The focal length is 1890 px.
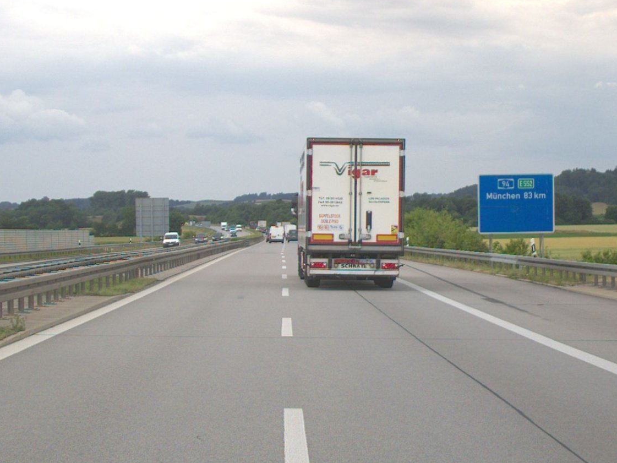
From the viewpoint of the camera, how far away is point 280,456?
12971mm

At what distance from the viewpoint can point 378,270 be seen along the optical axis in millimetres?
48973

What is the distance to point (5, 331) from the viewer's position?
2596 cm

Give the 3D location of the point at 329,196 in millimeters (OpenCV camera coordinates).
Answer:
(552, -896, 48469)

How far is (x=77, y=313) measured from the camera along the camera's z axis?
33306mm

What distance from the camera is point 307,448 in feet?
44.1

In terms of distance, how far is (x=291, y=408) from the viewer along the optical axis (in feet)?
54.4

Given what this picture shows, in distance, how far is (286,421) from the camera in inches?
607

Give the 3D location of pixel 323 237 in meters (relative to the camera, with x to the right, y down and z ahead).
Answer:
(0.38, 0.14, 48.52)

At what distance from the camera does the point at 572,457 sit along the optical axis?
1324 cm

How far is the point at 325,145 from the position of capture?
4845 cm
